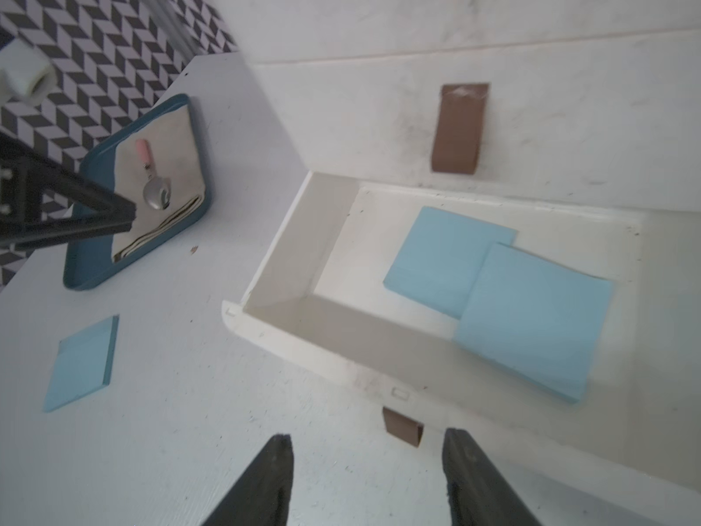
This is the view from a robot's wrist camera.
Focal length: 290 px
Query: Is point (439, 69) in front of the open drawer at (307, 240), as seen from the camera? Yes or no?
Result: yes
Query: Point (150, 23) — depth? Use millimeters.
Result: ~588 millimeters
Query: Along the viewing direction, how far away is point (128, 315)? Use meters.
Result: ~0.327 meters
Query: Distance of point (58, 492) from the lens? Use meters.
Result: ~0.252 meters
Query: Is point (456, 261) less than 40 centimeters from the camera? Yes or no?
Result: yes
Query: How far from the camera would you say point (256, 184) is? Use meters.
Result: ~0.363 meters
